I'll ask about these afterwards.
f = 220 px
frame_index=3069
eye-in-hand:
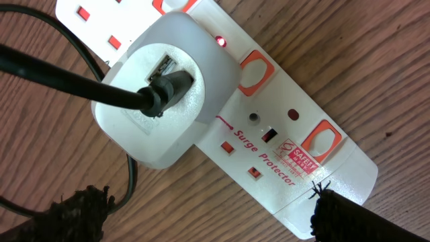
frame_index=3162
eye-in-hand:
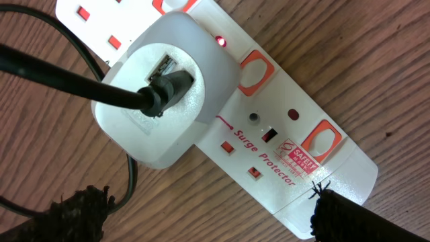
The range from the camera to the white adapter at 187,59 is 3.3 in.
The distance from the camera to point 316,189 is 4.9 in.
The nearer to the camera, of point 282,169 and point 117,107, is point 117,107.
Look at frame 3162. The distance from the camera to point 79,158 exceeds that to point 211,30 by 2.5 in.
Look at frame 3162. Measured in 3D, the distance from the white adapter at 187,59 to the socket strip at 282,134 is 2.7 in.
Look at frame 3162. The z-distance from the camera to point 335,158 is 4.7 in.
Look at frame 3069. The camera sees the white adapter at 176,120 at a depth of 3.5 in.
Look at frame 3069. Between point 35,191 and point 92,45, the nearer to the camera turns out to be point 92,45.
